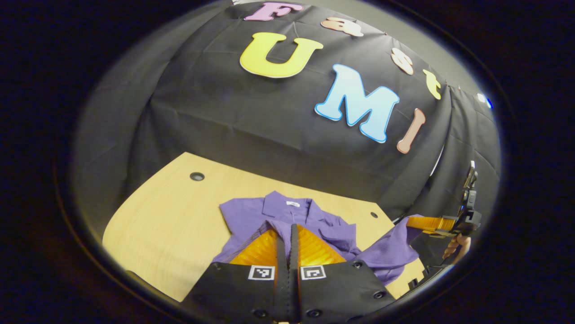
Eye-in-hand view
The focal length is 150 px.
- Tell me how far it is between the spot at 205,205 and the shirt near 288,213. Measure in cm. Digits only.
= 26.9
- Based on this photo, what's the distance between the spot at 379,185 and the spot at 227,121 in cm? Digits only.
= 89.9
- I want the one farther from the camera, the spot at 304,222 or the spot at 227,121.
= spot at 227,121
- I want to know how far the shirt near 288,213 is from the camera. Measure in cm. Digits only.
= 45.7
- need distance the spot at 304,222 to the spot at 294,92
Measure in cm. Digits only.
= 57.5
